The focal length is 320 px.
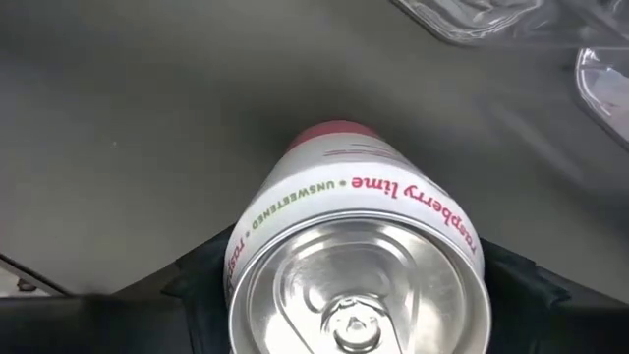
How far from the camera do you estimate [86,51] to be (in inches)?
6.76

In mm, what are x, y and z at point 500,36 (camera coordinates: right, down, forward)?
(95, -73, 162)

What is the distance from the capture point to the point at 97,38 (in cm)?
17.0

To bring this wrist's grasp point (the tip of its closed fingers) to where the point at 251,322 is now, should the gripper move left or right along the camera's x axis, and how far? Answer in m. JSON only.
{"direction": "left", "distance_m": 0.026}

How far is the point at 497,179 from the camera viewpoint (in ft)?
0.606

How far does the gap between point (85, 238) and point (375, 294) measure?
21.3cm

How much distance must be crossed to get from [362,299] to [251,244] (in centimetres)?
2.7

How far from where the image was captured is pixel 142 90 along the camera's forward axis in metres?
0.177

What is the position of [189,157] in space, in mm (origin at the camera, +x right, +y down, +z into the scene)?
(-74, -13, 188)

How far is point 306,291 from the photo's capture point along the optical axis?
0.235 ft

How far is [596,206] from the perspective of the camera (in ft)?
0.614

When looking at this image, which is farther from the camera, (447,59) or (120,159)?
(120,159)

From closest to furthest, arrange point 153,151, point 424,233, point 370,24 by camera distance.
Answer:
1. point 424,233
2. point 370,24
3. point 153,151

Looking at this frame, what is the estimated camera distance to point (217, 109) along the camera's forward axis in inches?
7.03

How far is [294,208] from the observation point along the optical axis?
0.068m

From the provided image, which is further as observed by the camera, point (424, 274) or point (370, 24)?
point (370, 24)

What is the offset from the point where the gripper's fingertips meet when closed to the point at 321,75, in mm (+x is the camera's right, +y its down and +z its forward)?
(-7, -74, 62)

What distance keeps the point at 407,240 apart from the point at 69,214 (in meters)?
0.222

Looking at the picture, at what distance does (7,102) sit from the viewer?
0.182 meters

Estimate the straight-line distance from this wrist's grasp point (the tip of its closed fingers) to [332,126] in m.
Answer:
0.064

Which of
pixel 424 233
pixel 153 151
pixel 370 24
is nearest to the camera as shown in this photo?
pixel 424 233

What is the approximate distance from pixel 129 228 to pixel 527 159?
245 millimetres

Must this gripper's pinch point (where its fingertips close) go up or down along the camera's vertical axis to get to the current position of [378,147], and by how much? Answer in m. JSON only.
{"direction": "up", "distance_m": 0.029}

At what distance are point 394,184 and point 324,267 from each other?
24 millimetres

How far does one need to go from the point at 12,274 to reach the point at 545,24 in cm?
36.0

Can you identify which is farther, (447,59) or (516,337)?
(447,59)

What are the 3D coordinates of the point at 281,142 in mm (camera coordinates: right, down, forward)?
(-19, -21, 183)
